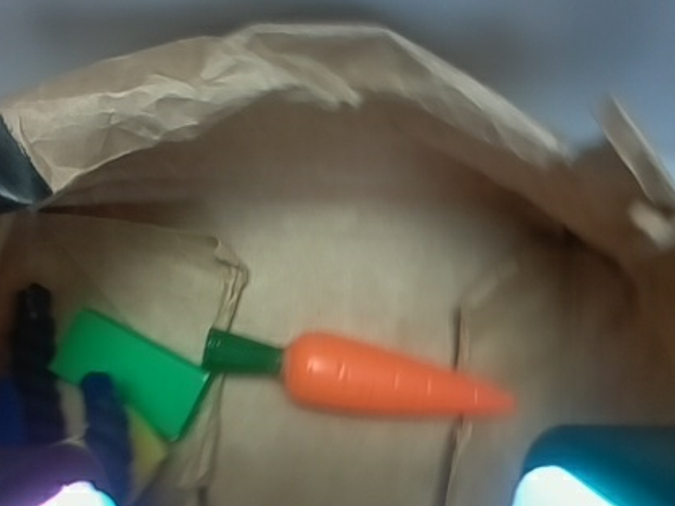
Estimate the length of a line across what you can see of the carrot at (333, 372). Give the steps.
Actual size ≈ 12.4 cm
Edge pixels: (207, 351), (512, 402)
Size in pixels = √((512 - 207)² + (402 - 351)²) = 309 px
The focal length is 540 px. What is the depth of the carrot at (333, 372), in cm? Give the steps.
Distance from the camera = focal length × actual size / size in pixels = 540 × 12.4 / 309 = 21.7 cm
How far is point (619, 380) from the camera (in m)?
0.215
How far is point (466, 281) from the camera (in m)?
0.226
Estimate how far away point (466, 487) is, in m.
0.220
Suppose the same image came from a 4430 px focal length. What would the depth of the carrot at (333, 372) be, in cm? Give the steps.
Distance from the camera = focal length × actual size / size in pixels = 4430 × 12.4 / 309 = 177.8 cm
